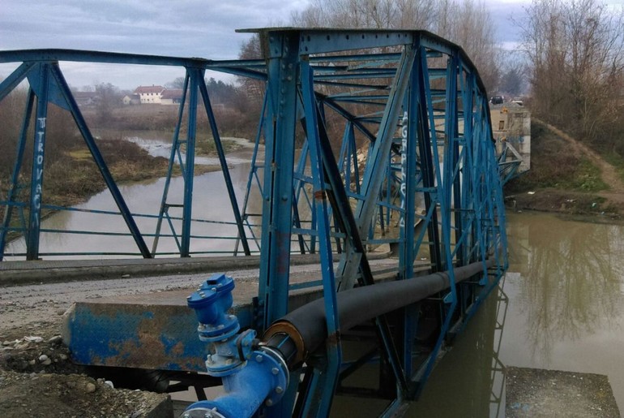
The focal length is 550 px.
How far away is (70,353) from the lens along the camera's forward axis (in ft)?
10.2

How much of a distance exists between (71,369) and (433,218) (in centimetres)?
378

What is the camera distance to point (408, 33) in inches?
186

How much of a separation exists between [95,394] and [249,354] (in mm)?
871

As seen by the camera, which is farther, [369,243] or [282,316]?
[369,243]

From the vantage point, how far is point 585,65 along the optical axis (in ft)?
114

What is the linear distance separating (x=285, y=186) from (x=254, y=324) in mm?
795

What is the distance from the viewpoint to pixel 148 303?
3.04 meters

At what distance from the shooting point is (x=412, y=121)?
5027 mm

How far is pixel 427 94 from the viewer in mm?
5191

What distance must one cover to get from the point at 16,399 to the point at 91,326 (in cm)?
69

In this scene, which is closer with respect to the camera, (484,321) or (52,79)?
(52,79)

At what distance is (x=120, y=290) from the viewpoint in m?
4.80

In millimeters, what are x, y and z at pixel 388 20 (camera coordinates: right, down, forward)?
(5286, -12978, 37625)

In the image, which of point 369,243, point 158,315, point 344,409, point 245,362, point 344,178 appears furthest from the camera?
point 344,178

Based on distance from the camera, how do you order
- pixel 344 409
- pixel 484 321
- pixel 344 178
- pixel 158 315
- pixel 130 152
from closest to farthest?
pixel 158 315
pixel 344 409
pixel 484 321
pixel 344 178
pixel 130 152

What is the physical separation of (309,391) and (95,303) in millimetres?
1328

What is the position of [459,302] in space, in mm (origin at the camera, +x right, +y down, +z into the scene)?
(2368, 1500, 8773)

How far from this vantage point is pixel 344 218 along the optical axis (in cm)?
362

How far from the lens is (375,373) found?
845 centimetres

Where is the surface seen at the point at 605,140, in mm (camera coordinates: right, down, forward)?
(16868, -3955, 31297)

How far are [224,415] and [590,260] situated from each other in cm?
1787

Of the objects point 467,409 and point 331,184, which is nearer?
point 331,184
